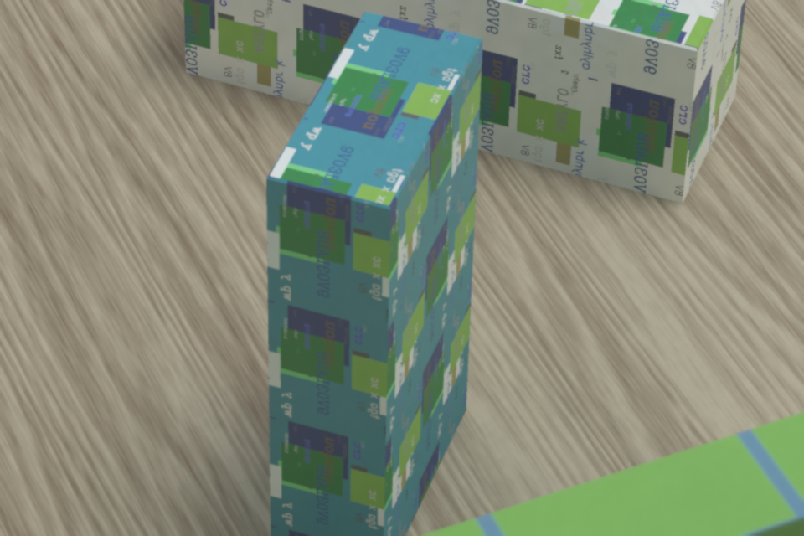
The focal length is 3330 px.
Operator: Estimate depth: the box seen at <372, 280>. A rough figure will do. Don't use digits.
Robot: One hundred one centimetres
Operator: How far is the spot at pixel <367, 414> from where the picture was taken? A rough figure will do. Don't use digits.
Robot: One hundred five centimetres
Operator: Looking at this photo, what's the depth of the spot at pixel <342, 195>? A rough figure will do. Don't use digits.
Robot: Ninety-nine centimetres
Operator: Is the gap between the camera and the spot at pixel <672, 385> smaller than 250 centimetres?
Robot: Yes
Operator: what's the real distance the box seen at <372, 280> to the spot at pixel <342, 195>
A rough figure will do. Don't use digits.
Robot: Three centimetres
